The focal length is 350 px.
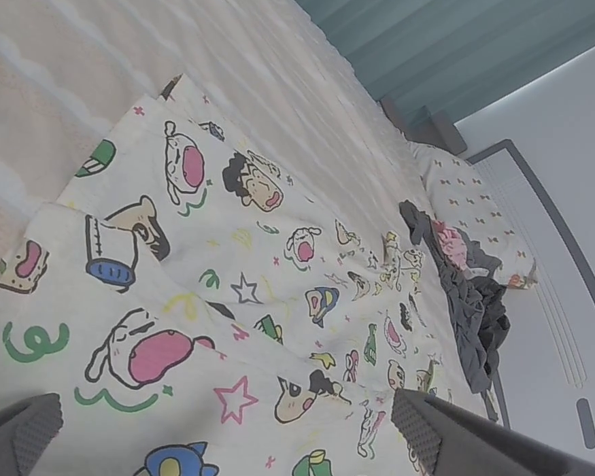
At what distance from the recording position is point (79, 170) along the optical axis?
159mm

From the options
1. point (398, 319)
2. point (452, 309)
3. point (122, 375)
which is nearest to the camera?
point (122, 375)

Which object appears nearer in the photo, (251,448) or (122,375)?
(122,375)

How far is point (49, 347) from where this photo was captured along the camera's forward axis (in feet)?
0.344

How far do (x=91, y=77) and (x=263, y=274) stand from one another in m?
0.184

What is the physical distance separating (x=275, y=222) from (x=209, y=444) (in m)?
0.187

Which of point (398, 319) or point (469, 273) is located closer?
point (398, 319)

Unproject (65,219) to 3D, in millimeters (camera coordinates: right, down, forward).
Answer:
(-96, -7, 127)

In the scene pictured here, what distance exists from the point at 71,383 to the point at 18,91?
155 mm

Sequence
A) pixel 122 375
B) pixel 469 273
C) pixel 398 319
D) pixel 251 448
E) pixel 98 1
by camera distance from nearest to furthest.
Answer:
1. pixel 122 375
2. pixel 251 448
3. pixel 98 1
4. pixel 398 319
5. pixel 469 273

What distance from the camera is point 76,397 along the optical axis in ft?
0.347

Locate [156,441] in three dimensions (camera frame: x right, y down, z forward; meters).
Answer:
(-0.055, 0.085, 0.125)

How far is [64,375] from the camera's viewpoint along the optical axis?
4.16 inches

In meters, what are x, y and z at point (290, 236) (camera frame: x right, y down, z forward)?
(-0.006, -0.001, 0.306)

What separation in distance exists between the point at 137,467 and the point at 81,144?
0.544ft

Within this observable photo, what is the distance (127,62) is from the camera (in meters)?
0.230

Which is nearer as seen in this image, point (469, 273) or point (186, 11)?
point (186, 11)

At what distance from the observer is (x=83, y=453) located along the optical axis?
0.334 feet

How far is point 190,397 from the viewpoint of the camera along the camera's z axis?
14.2cm

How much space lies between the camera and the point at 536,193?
140.8 centimetres

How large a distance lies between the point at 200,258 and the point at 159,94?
0.141 m

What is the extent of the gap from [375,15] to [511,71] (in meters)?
0.818

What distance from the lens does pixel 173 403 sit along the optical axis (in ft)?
0.444
